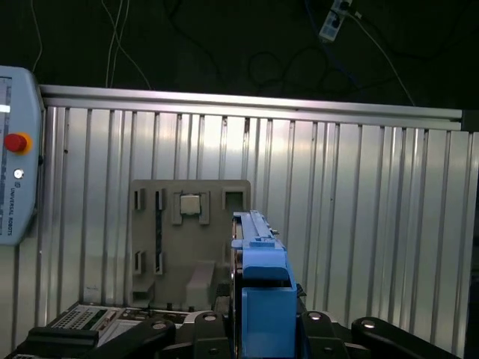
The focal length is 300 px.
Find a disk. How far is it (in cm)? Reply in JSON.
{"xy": [258, 247], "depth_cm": 13.1}
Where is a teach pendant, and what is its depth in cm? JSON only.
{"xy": [15, 188], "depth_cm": 48.6}
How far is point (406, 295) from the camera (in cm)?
53.2
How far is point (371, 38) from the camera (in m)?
1.345
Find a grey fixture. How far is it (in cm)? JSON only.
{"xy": [188, 247], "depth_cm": 51.9}
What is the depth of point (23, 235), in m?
0.499
